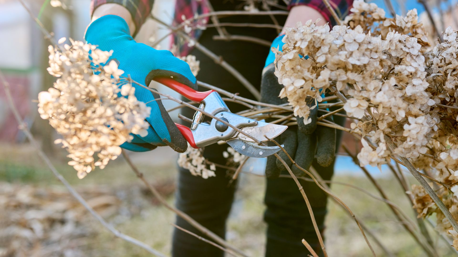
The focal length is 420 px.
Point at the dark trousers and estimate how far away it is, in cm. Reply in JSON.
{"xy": [216, 188], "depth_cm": 84.2}
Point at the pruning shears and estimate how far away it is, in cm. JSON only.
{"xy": [221, 128], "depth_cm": 53.7}
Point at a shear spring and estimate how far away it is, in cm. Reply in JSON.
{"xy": [197, 117], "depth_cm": 56.5}
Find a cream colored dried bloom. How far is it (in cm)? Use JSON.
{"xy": [90, 106], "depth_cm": 40.5}
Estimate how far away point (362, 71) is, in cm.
42.9
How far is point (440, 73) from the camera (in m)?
0.452
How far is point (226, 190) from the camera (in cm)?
86.4
